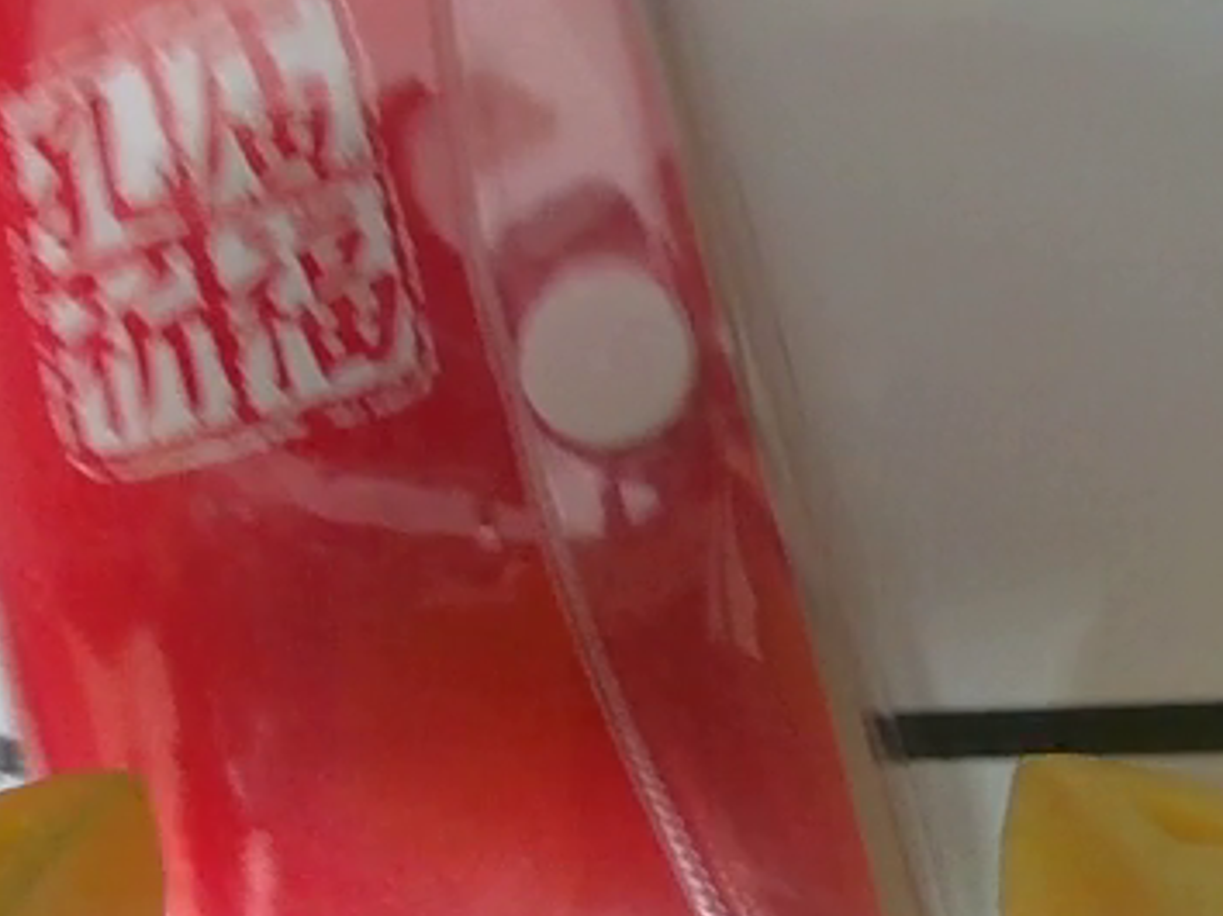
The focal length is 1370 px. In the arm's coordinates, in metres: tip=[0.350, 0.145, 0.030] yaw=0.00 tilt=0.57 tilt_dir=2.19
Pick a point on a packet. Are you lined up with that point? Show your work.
Packet: pixel (309, 527)
Spot straight below the gripper: (632, 779)
Error right in the image ~ -0.028 m
Error up in the image ~ 0.019 m
Image right, in the arm's axes = (cos(yaw), sin(yaw)) = (cos(0.00), sin(0.00)) = (1.000, 0.000)
Image up, in the arm's axes = (-sin(yaw), cos(yaw)) = (0.000, 1.000)
Move = error right * image right + error up * image up = -0.028 * (1.000, 0.000) + 0.019 * (0.000, 1.000) = (-0.028, 0.019) m
Goal = tip + move = (0.350, 0.145) + (-0.028, 0.019) = (0.322, 0.164) m
Distance to move = sqrt((-0.028)**2 + 0.019**2) = 0.034 m
Lined up (within 0.02 m)? 0.034 >= 0.02, so no
